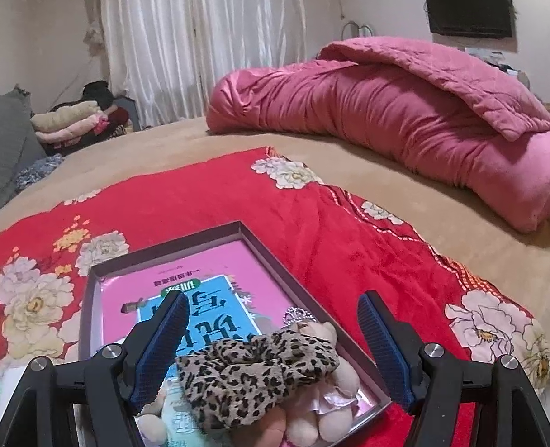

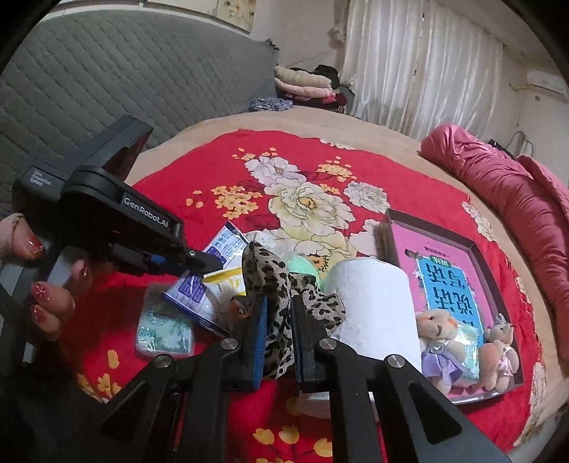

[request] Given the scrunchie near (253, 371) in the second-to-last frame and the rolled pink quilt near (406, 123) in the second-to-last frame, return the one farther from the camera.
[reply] That would be the rolled pink quilt.
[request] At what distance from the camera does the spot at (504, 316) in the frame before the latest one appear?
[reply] Close to 21.1 centimeters.
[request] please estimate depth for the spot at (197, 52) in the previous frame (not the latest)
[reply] It's about 234.5 centimeters away.
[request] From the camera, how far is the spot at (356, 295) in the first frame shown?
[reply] 27.4 centimeters from the camera.
